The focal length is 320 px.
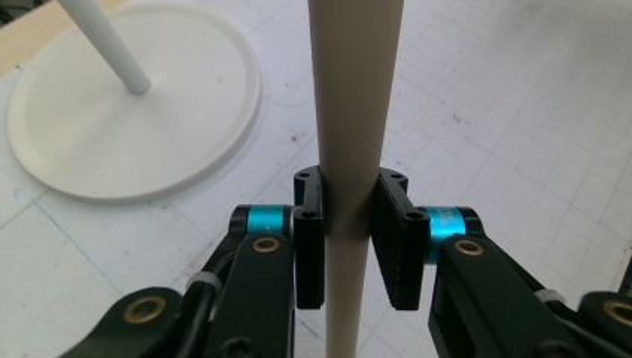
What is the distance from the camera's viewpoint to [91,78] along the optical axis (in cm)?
27.9

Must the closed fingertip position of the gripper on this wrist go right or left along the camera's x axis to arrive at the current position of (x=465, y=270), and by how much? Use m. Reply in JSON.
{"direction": "right", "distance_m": 0.019}

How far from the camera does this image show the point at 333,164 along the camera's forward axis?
8.7 cm

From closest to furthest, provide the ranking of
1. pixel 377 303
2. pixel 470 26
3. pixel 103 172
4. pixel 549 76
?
pixel 377 303 < pixel 103 172 < pixel 549 76 < pixel 470 26

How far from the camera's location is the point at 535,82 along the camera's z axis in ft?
1.022

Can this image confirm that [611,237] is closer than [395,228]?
No

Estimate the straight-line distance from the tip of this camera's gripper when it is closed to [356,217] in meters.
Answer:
0.020

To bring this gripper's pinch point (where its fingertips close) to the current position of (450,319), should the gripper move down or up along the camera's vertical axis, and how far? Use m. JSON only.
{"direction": "down", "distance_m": 0.022}

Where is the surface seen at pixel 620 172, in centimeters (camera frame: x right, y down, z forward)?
(25.9, -0.6, 27.4)

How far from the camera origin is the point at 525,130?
288 millimetres

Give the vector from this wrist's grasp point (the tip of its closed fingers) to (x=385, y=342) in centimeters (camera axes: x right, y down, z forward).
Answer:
(3.6, 10.0, 9.9)

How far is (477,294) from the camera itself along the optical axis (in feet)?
0.182

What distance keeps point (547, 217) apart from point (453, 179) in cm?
7.7

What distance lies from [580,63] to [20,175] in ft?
1.693

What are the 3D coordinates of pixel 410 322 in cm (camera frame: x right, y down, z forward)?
(6.4, 9.7, 21.8)

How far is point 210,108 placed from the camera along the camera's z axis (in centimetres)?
27.2

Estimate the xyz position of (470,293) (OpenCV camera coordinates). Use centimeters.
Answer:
(2.7, 2.0, 5.7)

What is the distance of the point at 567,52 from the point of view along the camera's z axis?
330 millimetres

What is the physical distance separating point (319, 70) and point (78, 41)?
329 millimetres

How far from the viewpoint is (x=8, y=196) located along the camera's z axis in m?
0.243

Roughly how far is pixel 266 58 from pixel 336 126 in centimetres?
25.8

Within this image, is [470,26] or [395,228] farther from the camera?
[470,26]

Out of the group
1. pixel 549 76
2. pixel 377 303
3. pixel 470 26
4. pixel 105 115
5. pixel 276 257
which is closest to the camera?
pixel 276 257

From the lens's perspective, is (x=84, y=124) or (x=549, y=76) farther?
(x=549, y=76)

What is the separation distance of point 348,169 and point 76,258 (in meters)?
0.235

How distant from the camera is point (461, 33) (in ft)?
1.101

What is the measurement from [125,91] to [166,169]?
0.287 ft
